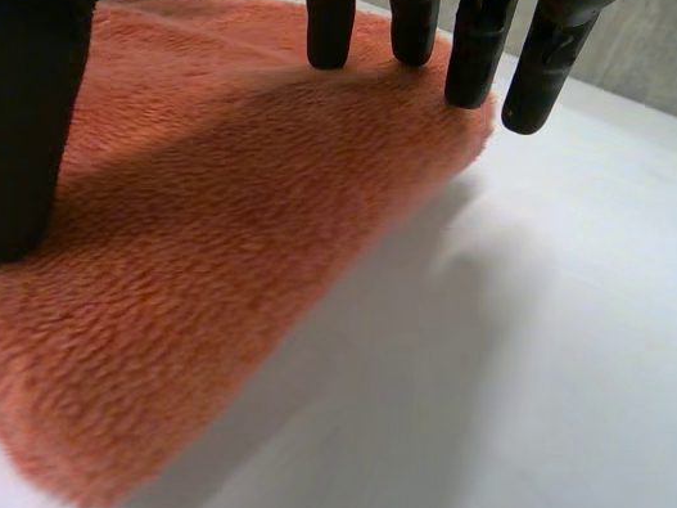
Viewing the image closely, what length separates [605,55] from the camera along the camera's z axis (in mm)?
564

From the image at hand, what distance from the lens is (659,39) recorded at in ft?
1.738

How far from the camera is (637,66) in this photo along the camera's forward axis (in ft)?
1.800

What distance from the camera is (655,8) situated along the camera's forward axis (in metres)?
0.523
